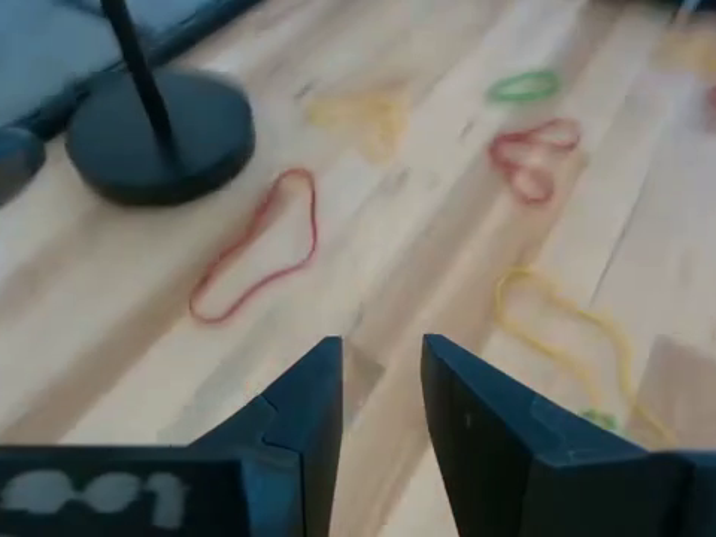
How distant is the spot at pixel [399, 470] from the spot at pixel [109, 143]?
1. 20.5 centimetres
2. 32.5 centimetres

2

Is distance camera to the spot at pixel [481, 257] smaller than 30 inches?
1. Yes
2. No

1

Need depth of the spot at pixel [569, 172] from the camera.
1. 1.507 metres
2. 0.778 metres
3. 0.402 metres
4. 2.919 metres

3

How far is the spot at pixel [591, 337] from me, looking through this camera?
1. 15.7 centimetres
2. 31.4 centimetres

2

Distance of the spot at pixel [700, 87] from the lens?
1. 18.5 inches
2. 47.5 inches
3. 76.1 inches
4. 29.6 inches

1

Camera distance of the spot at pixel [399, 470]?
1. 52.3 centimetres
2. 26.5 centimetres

2

